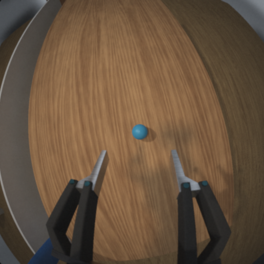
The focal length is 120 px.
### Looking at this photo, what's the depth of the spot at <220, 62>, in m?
1.232 m

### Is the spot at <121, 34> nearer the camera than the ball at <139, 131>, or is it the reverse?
the ball at <139, 131>

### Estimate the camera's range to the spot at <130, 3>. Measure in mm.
419 mm

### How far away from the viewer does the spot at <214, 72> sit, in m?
1.212 m

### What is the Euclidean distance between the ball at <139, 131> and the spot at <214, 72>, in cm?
160.6 cm

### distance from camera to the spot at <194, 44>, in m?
1.278 m

